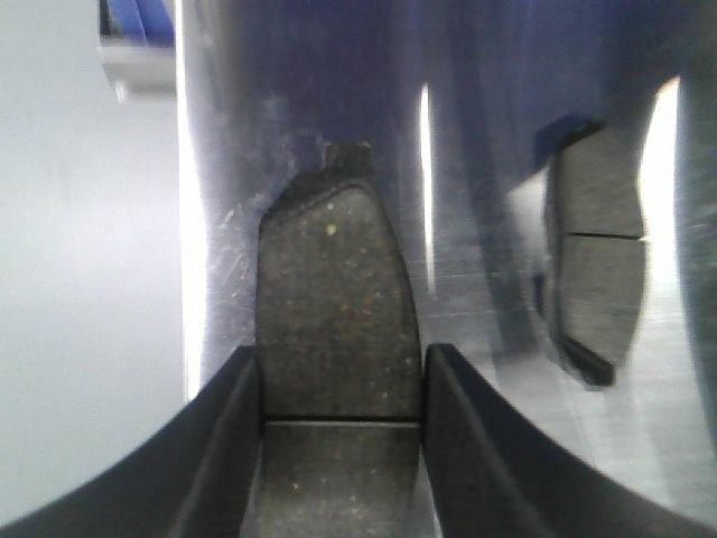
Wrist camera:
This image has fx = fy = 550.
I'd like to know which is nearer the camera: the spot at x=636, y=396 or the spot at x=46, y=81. The spot at x=636, y=396.
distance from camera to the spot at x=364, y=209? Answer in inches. 4.5 inches.
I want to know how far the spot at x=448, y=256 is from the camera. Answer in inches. 9.3 inches.
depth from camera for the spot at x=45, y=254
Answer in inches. 39.4 inches.
